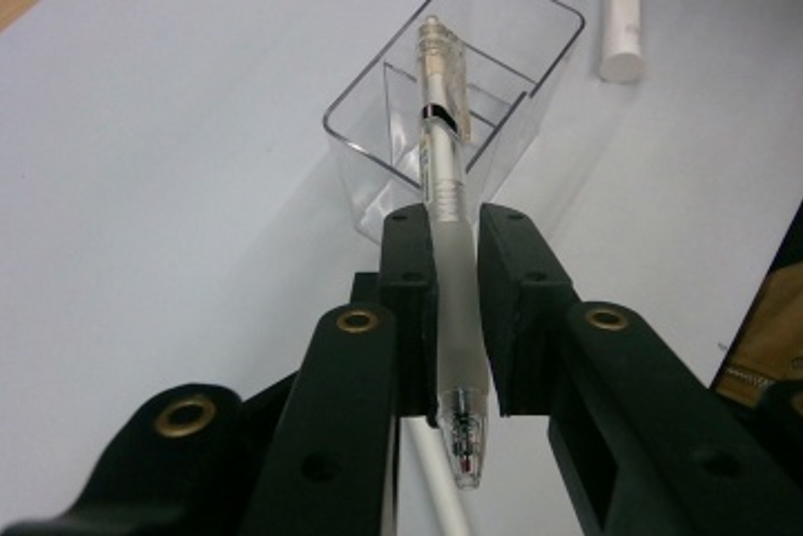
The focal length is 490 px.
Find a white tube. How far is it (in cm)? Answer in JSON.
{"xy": [621, 50], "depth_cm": 30.1}
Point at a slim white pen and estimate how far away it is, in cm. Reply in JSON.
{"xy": [460, 414], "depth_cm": 9.8}
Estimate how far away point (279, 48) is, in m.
0.333
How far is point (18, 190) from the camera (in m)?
0.298
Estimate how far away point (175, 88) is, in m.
0.322
